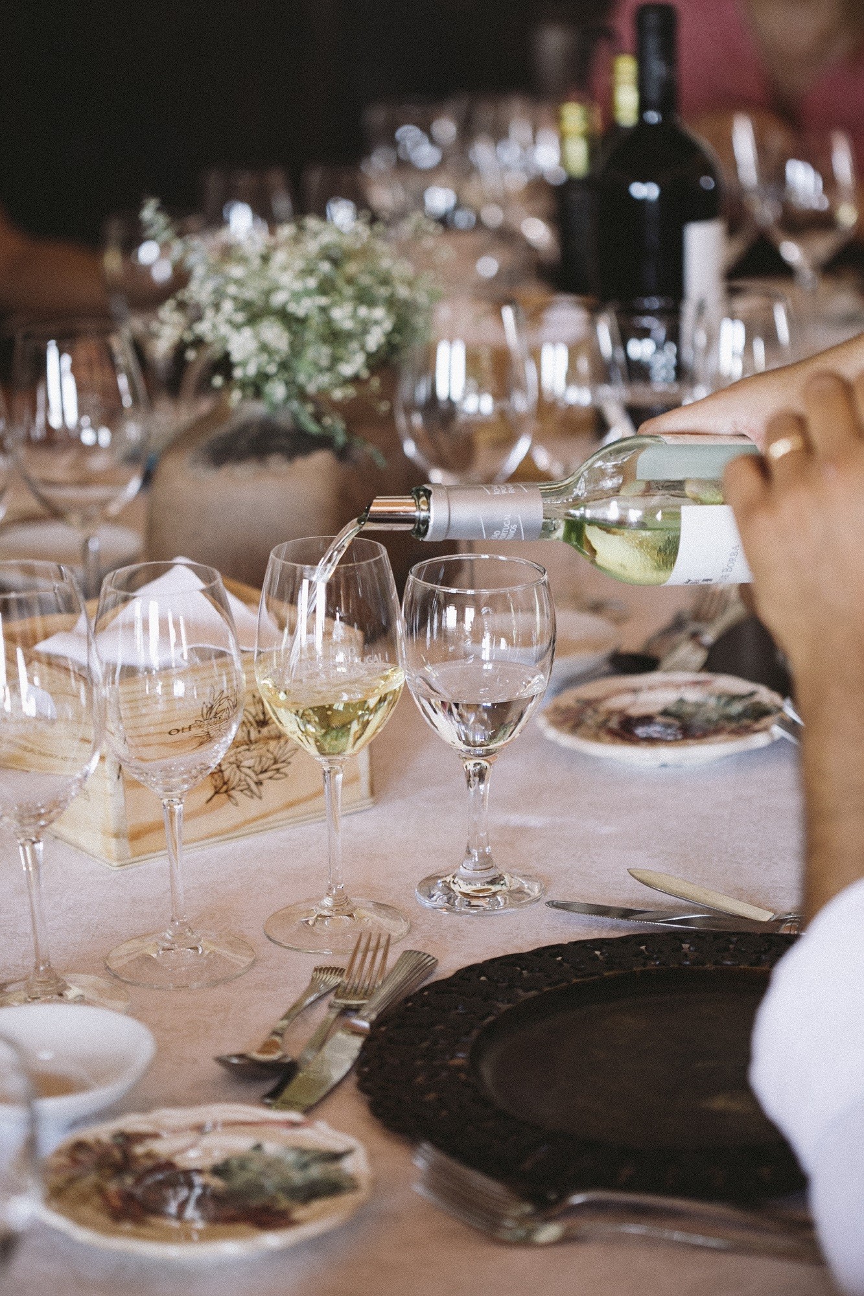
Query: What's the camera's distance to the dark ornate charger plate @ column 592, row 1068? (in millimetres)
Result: Around 1005 mm.
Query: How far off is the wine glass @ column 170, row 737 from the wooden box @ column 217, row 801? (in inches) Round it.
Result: About 7 in apart.
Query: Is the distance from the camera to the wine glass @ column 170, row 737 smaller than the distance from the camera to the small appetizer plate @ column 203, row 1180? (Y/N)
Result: N
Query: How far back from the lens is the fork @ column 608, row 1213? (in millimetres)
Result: About 918 mm from the camera.
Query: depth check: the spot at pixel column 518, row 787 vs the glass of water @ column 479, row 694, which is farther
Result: Farther: the spot at pixel column 518, row 787
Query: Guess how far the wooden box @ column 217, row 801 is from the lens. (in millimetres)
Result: Its depth is about 1298 mm.
